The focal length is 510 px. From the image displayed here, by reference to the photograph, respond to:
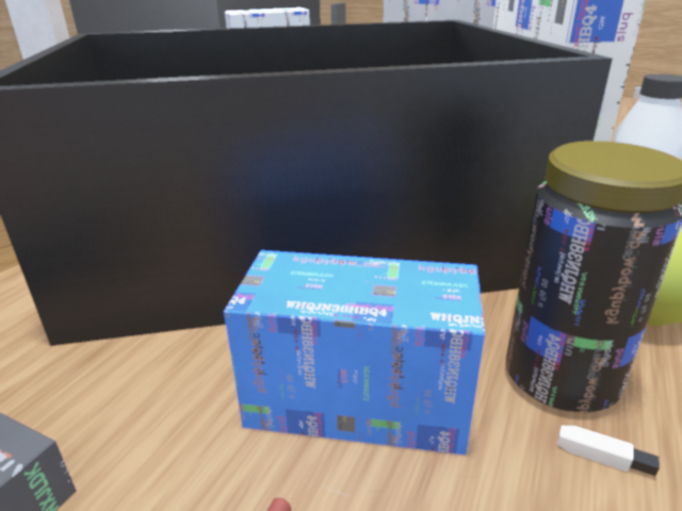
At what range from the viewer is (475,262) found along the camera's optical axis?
383mm

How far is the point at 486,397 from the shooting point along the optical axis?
30.5cm

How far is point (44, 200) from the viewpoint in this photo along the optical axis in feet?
0.995

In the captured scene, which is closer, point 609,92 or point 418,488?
point 418,488

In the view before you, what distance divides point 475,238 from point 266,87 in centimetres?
18.1

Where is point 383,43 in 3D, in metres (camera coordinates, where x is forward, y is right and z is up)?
(0.535, 0.044, 0.222)

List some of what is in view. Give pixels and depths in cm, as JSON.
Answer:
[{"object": "plug", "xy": [606, 450], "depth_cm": 25.8}, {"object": "box", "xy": [358, 349], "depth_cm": 24.5}, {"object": "jar", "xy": [593, 270], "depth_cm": 24.4}]

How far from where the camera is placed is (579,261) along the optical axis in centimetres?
24.5

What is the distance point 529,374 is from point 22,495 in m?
0.259

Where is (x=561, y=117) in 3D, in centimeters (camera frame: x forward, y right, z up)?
(33.8, 14.5, 9.1)

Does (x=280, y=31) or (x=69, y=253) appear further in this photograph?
(x=280, y=31)

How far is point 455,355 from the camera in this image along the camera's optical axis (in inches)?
9.33

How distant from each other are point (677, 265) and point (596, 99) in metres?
0.117

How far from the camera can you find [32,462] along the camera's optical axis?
0.227m

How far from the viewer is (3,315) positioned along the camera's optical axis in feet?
1.260

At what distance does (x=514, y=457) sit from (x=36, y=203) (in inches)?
11.98

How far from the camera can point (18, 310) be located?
39.0 centimetres

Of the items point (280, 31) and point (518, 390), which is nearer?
point (518, 390)
